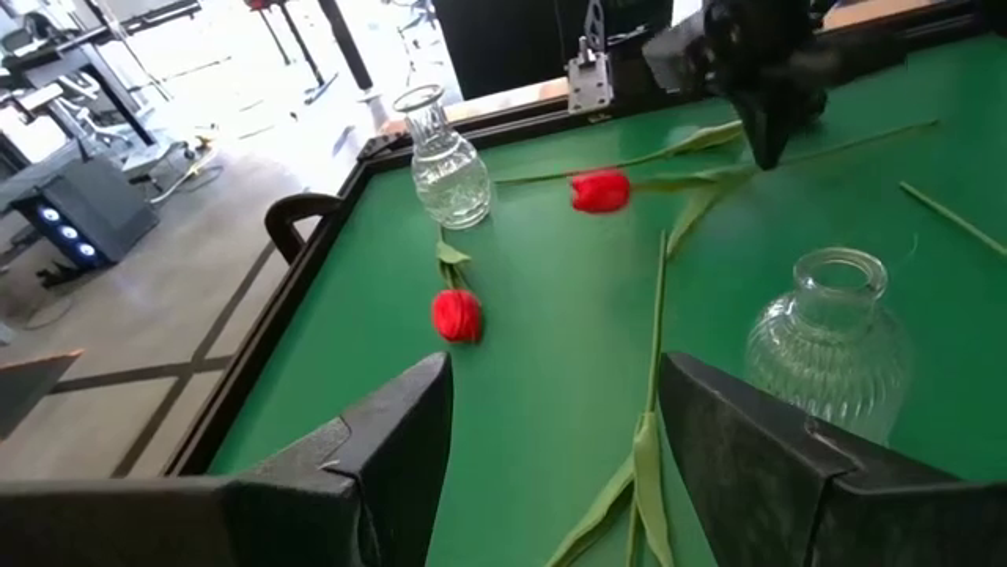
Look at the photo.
### Is the width of the red tulip at (600,186) under 30 mm?
No.

### Would a robot that picked up the red tulip at (600,186) and carried it to the leaf at (600,517) need to move it farther from the camera or closer to the camera?
Closer.

### In the image, should the red tulip at (600,186) move up or down to reach the leaf at (600,517)?
Down.

